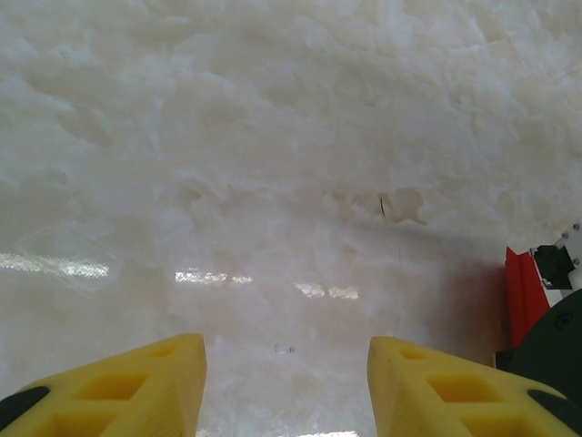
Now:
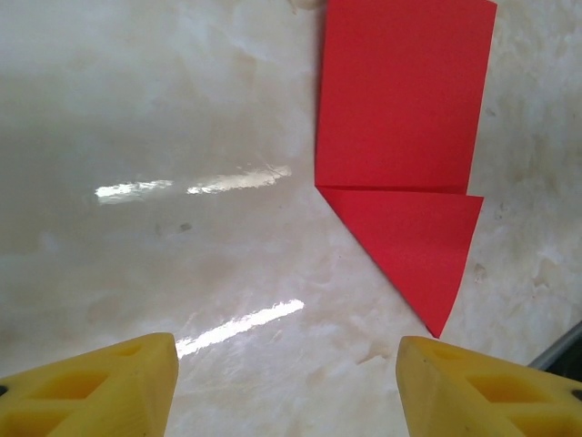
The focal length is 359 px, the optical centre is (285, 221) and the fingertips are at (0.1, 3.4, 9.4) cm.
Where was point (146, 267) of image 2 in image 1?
[263, 370]
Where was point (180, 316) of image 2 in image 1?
[274, 409]
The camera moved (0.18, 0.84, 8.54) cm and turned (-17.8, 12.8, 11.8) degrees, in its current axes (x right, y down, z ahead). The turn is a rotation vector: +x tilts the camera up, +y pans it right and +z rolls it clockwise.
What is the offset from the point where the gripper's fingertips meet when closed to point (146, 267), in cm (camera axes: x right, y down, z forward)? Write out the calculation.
Match in image 1: (263, 370)
Lens distortion: small
Corrected for the turn = (263, 370) rotated by (17.8, -12.8, -11.8) degrees = (204, 263)
Disparity in x = 204 - 146 = 58 px
Pixels from centre = 204 - 285 = -81 px
Depth = (focal length * move right - pixels from centre * move ahead) / disparity = (359 * 0.18 - (-81) * 8.54) / 58 = (64.62 - (-691.74)) / 58 = 756.36 / 58 = 13.0 cm
Right of the camera = (x - centre x) * depth / focal length = (146 - 285) * 13.0 / 359 = -5.0 cm
Down from the camera = (y - centre y) * depth / focal length = (267 - 221) * 13.0 / 359 = 1.7 cm
Offset = (right, down, depth) - fingertips = (-5.0, 1.7, 13.0) - (0.1, 3.4, 9.4) = (-5.1, -1.7, 3.6) cm
Between the fingers? no
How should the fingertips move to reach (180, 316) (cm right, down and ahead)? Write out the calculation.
Match in image 1: (274, 409)
Lens distortion: small
Corrected for the turn = (274, 409) rotated by (17.8, -12.8, -11.8) degrees = (222, 292)
Disparity in x = 222 - 180 = 42 px
Pixels from centre = 222 - 285 = -63 px
Depth = (focal length * move right - pixels from centre * move ahead) / disparity = (359 * 0.18 - (-63) * 8.54) / 42 = (64.62 - (-538.02)) / 42 = 602.64 / 42 = 14.3 cm
Right of the camera = (x - centre x) * depth / focal length = (180 - 285) * 14.3 / 359 = -4.2 cm
Down from the camera = (y - centre y) * depth / focal length = (316 - 221) * 14.3 / 359 = 3.8 cm
Offset = (right, down, depth) - fingertips = (-4.2, 3.8, 14.3) - (0.1, 3.4, 9.4) = (-4.3, 0.4, 4.9) cm
Between the fingers? no
